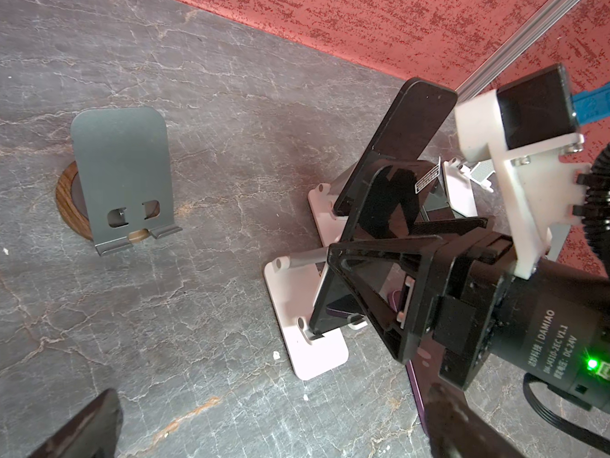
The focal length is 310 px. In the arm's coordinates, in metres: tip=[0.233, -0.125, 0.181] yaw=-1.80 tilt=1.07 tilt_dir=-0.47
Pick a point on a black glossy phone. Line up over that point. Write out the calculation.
Black glossy phone: pixel (336, 298)
Going straight down, the gripper lands at: (175, 422)
Error right in the picture ~ 0.100 m
Error up in the picture ~ 0.078 m
Picture right, in the arm's axes = (cos(yaw), sin(yaw)) = (cos(-1.80), sin(-1.80)) = (-0.227, -0.974)
Picture up, in the arm's axes = (-sin(yaw), cos(yaw)) = (0.974, -0.227)
Move = error right * picture right + error up * picture up = 0.100 * (-0.227, -0.974) + 0.078 * (0.974, -0.227) = (0.053, -0.115) m
New position = tip + move = (0.233, -0.125) + (0.053, -0.115) = (0.286, -0.240) m
Distance to move = sqrt(0.053**2 + (-0.115)**2) = 0.127 m
Lined up before moving (within 0.02 m)? 0.127 >= 0.02, so no
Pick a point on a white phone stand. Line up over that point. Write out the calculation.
White phone stand: pixel (317, 354)
Going straight down, the gripper lands at: (175, 422)
Error right in the picture ~ 0.126 m
Error up in the picture ~ 0.053 m
Picture right, in the arm's axes = (cos(yaw), sin(yaw)) = (cos(-1.80), sin(-1.80)) = (-0.227, -0.974)
Picture up, in the arm's axes = (-sin(yaw), cos(yaw)) = (0.974, -0.227)
Move = error right * picture right + error up * picture up = 0.126 * (-0.227, -0.974) + 0.053 * (0.974, -0.227) = (0.023, -0.135) m
New position = tip + move = (0.233, -0.125) + (0.023, -0.135) = (0.256, -0.260) m
Distance to move = sqrt(0.023**2 + (-0.135)**2) = 0.137 m
Lined up before moving (within 0.02 m)? 0.137 >= 0.02, so no
